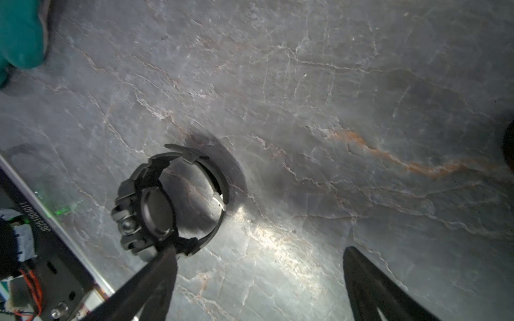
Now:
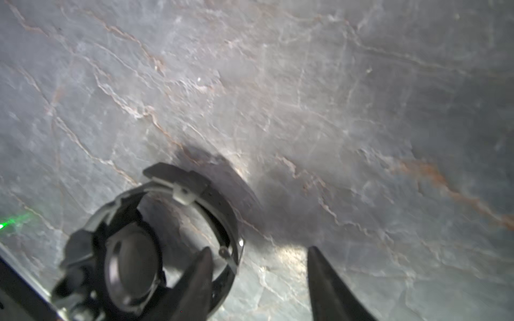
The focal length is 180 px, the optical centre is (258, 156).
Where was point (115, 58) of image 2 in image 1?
[149, 82]
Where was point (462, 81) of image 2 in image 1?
[363, 76]
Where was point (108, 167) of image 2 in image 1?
[140, 154]
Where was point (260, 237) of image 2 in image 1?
[245, 196]
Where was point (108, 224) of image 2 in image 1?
[143, 177]
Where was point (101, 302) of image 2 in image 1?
[139, 221]
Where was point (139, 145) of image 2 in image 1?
[162, 137]
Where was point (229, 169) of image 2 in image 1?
[221, 147]
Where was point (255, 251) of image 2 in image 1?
[242, 208]
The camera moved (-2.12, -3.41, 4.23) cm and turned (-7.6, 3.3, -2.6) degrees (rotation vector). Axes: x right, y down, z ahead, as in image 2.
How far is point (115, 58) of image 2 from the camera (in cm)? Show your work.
Same point in image 1: (149, 82)
Lens distortion: small, but non-square pixels can throw off triangulation
Depth by eye ≈ 10.1 cm
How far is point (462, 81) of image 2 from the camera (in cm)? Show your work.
Same point in image 1: (363, 76)
Lens distortion: small, but non-square pixels can throw off triangulation
Depth by eye ≈ 7.9 cm
